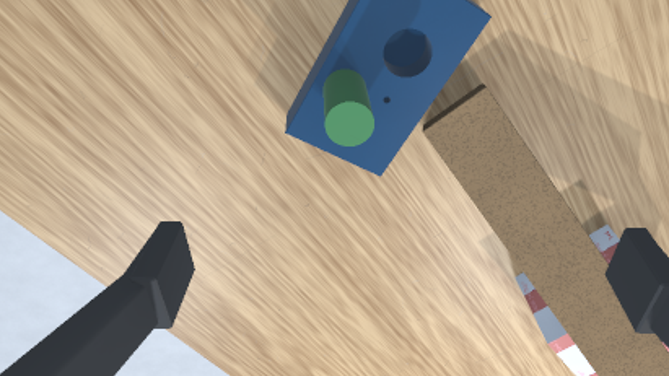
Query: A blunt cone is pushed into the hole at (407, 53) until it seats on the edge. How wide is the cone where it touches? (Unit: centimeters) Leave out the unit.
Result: 2.7
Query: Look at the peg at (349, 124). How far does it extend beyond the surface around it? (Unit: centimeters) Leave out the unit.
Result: 4.3
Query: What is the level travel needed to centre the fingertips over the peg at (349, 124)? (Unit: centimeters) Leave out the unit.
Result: 2.6
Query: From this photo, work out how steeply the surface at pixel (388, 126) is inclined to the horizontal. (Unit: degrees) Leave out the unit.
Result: 0
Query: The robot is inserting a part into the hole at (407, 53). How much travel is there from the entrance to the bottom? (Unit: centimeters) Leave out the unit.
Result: 1.8
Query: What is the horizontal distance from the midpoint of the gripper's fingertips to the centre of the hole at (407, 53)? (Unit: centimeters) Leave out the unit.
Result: 2.9
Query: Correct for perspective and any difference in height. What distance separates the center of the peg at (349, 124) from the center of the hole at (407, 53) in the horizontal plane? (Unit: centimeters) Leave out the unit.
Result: 3.9
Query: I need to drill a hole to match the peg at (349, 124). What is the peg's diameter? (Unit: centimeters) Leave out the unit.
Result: 2.4
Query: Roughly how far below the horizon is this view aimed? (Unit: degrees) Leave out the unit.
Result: 56
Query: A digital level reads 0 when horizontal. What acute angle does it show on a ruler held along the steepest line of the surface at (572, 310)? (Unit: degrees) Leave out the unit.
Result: 22
